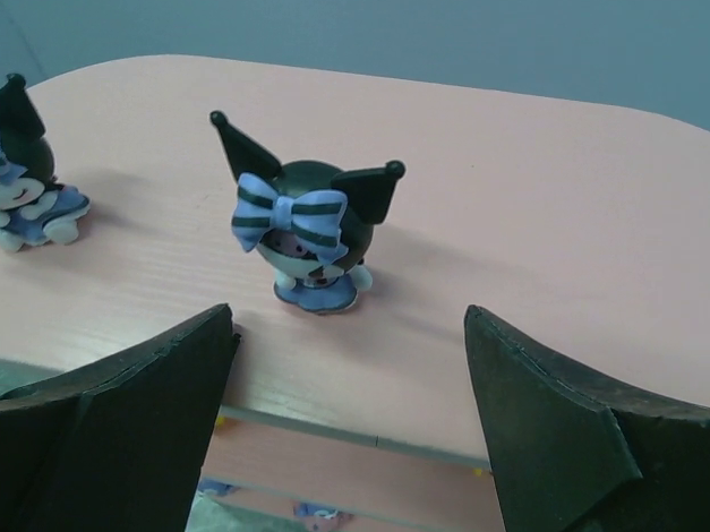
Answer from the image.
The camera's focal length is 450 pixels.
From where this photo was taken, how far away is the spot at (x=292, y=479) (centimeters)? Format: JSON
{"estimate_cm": 27.6}
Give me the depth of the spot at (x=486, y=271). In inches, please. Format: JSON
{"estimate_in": 6.5}
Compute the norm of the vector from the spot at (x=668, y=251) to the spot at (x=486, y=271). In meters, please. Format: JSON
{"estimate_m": 0.074}
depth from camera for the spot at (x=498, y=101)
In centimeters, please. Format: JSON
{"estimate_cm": 22.0}
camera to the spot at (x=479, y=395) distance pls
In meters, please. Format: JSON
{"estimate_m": 0.127}
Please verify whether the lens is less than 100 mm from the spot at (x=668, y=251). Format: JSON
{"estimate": false}
